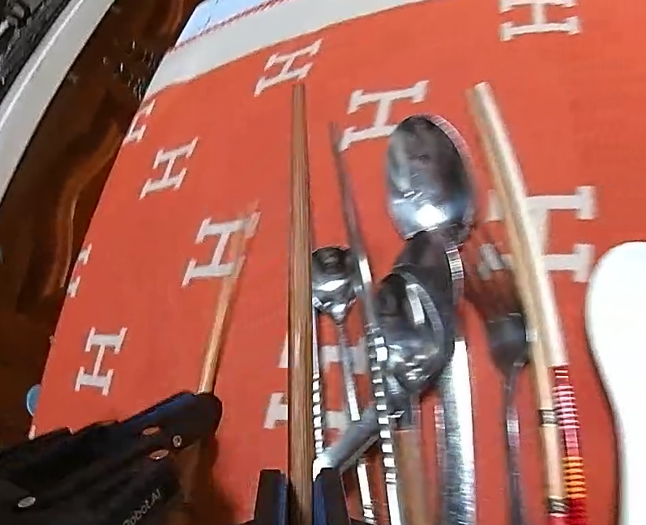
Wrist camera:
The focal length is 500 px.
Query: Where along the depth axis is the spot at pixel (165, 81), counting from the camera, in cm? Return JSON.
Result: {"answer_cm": 44.4}
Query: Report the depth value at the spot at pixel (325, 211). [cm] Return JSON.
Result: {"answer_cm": 25.4}
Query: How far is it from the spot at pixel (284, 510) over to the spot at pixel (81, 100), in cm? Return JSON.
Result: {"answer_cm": 56.6}
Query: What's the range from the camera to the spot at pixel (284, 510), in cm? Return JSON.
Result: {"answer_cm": 9.7}
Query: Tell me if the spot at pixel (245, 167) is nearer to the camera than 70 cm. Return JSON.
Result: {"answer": true}
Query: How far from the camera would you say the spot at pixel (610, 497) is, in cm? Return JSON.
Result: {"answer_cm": 13.1}
